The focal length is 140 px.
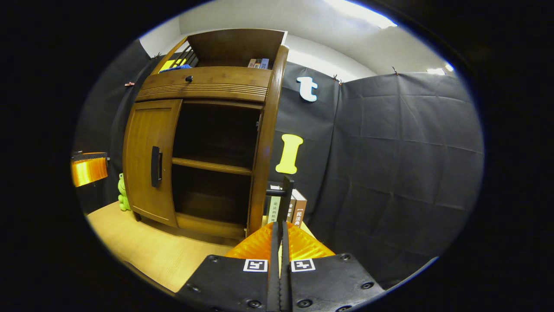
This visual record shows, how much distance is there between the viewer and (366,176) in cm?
77.4

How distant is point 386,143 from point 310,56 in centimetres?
121.2

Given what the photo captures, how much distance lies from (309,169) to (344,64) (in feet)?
4.879

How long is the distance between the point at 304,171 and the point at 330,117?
56.3cm

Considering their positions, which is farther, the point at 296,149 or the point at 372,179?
the point at 296,149

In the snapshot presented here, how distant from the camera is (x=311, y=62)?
3.439ft

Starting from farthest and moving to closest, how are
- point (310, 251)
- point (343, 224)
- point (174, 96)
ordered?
point (343, 224) > point (174, 96) > point (310, 251)

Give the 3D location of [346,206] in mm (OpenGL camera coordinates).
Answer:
(488, -381, -860)

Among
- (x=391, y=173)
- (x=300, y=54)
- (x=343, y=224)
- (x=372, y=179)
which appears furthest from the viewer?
(x=300, y=54)

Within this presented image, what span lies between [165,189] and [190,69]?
1.615 ft

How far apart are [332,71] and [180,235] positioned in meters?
1.863

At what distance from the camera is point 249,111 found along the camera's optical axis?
1.414 ft

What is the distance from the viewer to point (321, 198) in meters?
1.066

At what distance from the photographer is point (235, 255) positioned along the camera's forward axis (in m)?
0.071

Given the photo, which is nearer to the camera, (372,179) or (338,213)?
(372,179)

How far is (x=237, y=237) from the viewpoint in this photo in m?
0.426

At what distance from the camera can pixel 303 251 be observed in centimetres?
7.8

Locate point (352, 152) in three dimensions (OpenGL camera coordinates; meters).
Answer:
(0.538, 0.058, -0.899)

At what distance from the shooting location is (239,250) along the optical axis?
7.8cm

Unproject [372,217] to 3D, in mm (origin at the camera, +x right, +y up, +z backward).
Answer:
(606, -418, -664)

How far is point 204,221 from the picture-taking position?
46.7 centimetres

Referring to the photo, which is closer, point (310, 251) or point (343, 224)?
point (310, 251)

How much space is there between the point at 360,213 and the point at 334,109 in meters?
0.953
